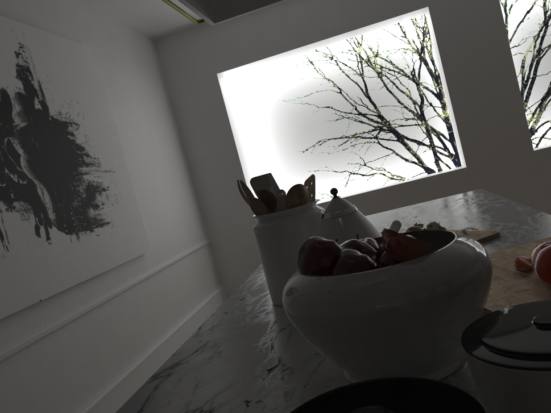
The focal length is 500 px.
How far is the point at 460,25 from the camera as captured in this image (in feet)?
12.5

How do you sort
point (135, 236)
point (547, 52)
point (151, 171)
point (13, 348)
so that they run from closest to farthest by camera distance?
point (13, 348) < point (135, 236) < point (151, 171) < point (547, 52)

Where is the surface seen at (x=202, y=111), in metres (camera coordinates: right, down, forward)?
(-0.62, -0.81, 4.26)

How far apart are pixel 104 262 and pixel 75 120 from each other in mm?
790

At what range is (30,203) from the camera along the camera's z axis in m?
2.25

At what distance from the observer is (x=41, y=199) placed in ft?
7.63

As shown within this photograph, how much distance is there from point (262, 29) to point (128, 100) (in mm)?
1283

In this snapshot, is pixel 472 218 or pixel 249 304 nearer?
pixel 249 304

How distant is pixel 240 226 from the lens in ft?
14.1

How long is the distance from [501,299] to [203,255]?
3581 millimetres

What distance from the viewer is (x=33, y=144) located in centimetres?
237

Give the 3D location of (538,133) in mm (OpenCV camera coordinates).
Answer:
(2163, -604, 4155)

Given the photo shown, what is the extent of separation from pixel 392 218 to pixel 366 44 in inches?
109

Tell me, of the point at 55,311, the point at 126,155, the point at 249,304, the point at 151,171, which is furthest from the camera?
the point at 151,171

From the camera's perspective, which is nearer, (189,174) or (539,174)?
(539,174)

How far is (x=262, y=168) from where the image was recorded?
463 centimetres

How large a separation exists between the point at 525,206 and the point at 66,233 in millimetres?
1998

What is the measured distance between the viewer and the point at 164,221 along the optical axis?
3.61m

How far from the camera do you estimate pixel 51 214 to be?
7.78ft

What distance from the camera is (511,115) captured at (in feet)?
12.5

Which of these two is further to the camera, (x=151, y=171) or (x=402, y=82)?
(x=402, y=82)

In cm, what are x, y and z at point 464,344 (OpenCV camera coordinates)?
(18, 13, 47)

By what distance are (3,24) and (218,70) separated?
6.62ft
